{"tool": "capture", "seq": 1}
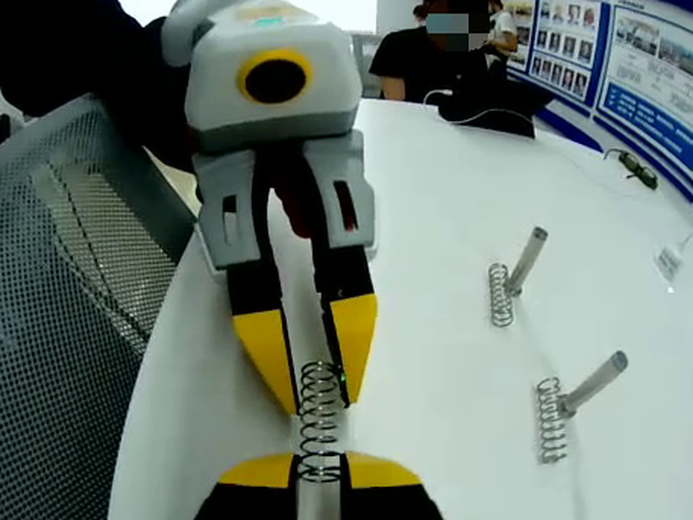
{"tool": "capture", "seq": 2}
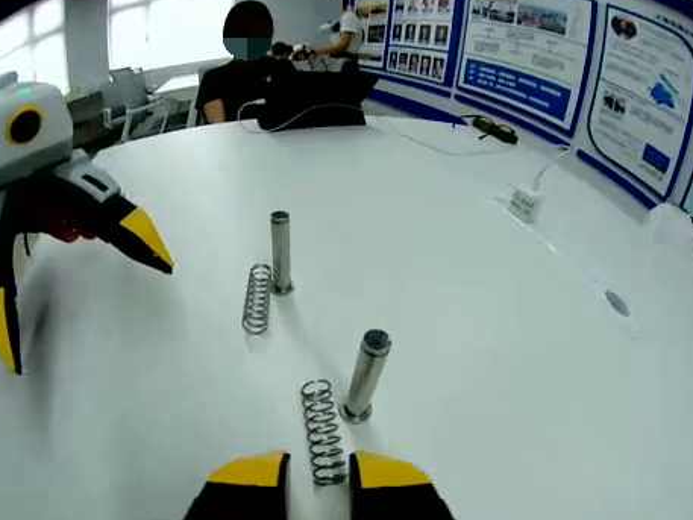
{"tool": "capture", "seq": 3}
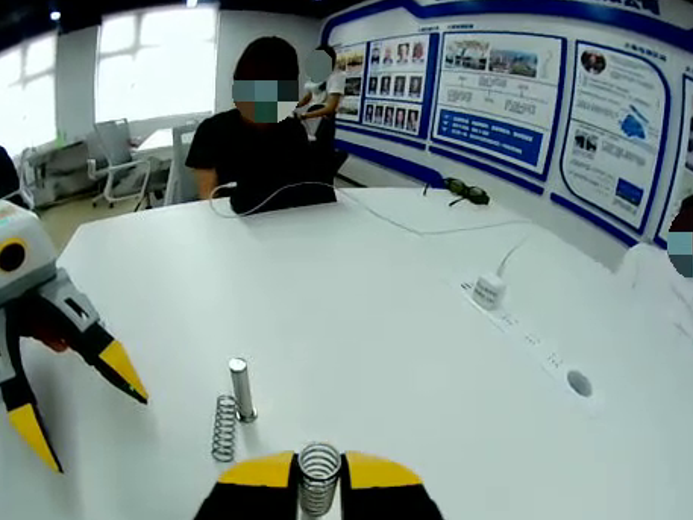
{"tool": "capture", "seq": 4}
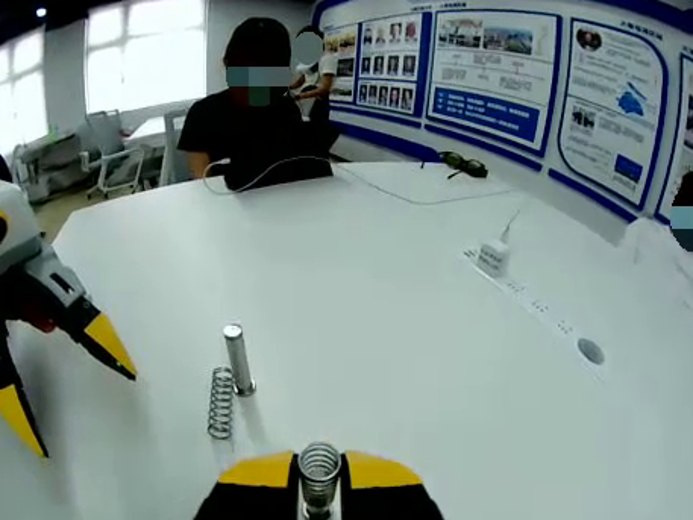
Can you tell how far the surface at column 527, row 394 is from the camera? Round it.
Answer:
22cm
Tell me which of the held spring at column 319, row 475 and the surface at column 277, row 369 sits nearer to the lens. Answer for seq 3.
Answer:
the held spring at column 319, row 475
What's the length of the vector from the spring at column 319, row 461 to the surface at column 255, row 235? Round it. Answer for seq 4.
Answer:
34cm
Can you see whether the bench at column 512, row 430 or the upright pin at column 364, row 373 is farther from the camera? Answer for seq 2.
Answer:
the bench
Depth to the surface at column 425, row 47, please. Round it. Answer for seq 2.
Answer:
259cm
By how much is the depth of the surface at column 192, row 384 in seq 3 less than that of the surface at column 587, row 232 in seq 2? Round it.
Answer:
17cm
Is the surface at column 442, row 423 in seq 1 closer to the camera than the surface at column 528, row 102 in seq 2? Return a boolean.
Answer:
true
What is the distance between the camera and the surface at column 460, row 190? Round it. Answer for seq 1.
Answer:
34cm
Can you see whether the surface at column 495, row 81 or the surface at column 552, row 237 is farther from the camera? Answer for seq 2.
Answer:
the surface at column 495, row 81
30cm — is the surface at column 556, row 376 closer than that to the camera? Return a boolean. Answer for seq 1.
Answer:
true
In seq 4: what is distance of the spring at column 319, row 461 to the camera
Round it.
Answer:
10cm
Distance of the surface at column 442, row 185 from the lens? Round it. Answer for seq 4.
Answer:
73cm
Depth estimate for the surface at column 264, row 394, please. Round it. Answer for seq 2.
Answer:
15cm
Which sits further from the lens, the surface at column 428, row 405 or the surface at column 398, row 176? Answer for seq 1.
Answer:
the surface at column 398, row 176
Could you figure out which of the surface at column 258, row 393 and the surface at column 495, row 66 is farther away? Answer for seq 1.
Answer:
the surface at column 495, row 66
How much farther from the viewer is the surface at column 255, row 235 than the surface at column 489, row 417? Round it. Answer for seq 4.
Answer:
21cm
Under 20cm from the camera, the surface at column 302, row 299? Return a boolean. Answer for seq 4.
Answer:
false
